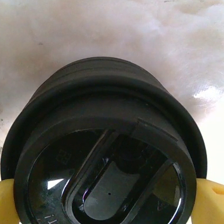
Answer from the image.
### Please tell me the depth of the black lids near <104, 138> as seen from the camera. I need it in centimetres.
7.9

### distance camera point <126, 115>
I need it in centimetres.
7.7

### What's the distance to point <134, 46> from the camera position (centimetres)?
12.6

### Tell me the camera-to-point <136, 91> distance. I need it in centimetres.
9.1

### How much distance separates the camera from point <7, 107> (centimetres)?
14.3

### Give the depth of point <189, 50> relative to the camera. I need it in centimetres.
12.5

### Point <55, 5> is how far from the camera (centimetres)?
12.0

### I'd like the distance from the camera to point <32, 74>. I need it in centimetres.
13.4

